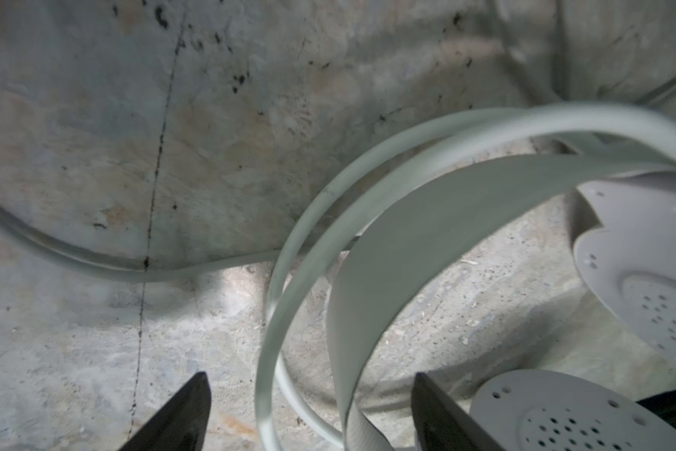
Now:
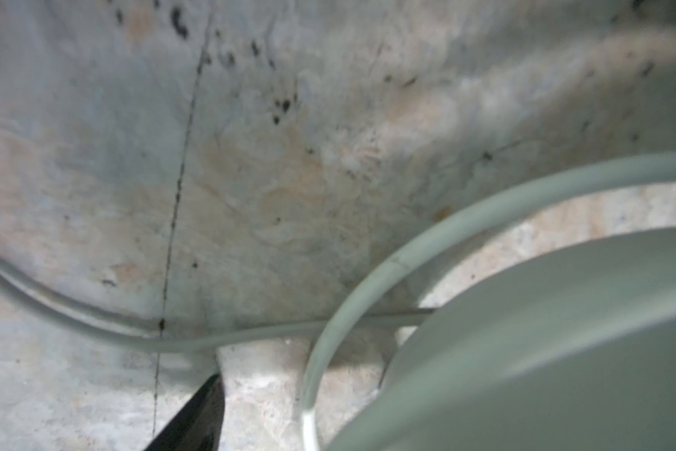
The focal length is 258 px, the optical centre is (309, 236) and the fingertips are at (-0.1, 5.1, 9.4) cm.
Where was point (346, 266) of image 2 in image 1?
[293, 203]
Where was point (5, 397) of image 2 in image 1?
out of view
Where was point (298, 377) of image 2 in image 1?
[263, 303]
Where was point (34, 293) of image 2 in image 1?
[30, 237]
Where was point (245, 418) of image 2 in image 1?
[220, 348]
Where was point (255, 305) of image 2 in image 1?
[224, 240]
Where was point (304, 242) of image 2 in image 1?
[261, 185]
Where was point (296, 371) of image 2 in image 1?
[261, 297]
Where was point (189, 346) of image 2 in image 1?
[169, 276]
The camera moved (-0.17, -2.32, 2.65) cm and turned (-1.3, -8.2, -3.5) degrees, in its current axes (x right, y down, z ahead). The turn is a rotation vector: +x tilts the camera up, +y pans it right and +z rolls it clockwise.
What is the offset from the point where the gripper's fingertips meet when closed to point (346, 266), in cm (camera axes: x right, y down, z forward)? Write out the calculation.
Match in image 1: (293, 203)
Lens distortion: small
With the camera's turn undone = (293, 203) rotated by (1.3, 8.2, 3.5) degrees = (332, 197)
Shift in y = 197 - 266 = -69 px
Pixels from centre = 197 - 236 = -39 px
Depth = (focal length * move down - pixels from centre * move ahead) / shift = (258 * (-2.32) - (-39) * 2.65) / (-69) = (-598.56 - (-103.35)) / (-69) = -495.21 / (-69) = 7.2 cm
Right of the camera = (x - centre x) * depth / focal length = (346 - 309) * 7.2 / 258 = 1.0 cm
Down from the camera = (y - centre y) * depth / focal length = (266 - 236) * 7.2 / 258 = 0.8 cm
Offset = (right, down, depth) - fingertips = (1.0, 0.8, 7.2) - (-0.1, 5.1, 9.4) = (1.1, -4.3, -2.2) cm
Between the fingers? no
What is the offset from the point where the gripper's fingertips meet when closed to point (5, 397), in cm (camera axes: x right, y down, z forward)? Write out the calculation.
Match in image 1: out of view, so can't triangulate
Estimated depth ~ 9.4 cm
Right of the camera ~ -11.1 cm
Down from the camera ~ 5.5 cm
Offset = (right, down, depth) - fingertips = (-11.1, 5.5, 9.4) - (-0.1, 5.1, 9.4) = (-11.0, 0.4, 0.0) cm
Between the fingers? no
